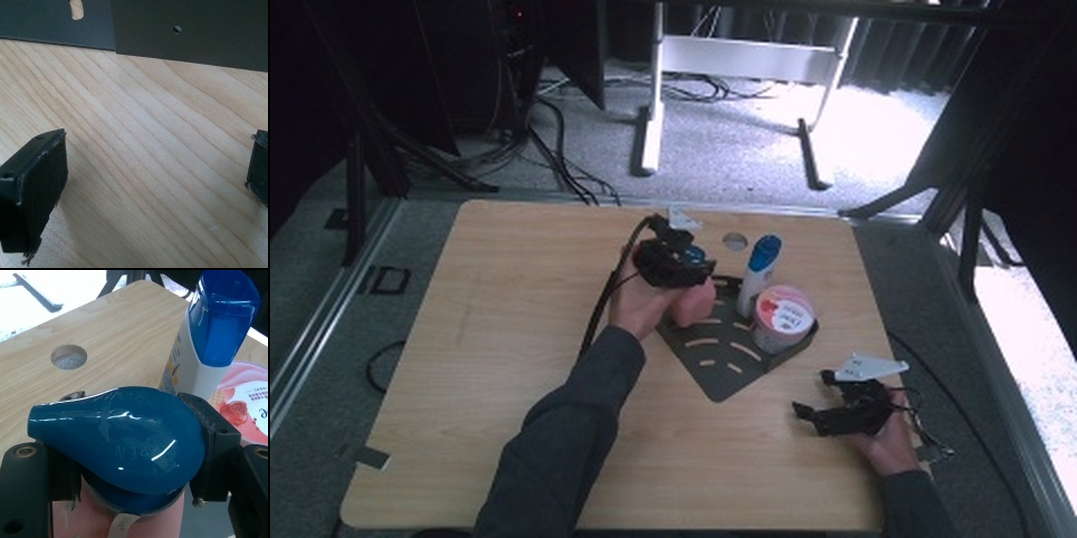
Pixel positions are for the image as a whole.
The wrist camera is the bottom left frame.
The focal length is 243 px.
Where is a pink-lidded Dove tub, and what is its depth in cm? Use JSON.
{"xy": [263, 410], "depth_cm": 20.9}
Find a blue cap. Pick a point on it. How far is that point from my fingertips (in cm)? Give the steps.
Where the fingertips would meet: at (129, 420), depth ≈ 11.4 cm
Blue cap: at (205, 332), depth ≈ 14.3 cm
Forward = object depth - fingertip depth = 14.3 - 11.4 = 2.9 cm
Right of the fingertips ≈ 4.8 cm
Down from the fingertips ≈ -5.0 cm
Distance = sqrt(forward^2 + right^2 + down^2) = sqrt(2.9^2 + 4.8^2 + (-5.0)^2) = 7.5 cm
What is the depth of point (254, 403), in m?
0.212
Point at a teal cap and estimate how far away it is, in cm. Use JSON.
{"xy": [117, 437], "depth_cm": 7.2}
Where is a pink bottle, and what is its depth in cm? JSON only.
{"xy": [117, 516], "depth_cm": 8.6}
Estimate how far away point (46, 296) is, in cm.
146.8
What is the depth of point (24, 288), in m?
1.522
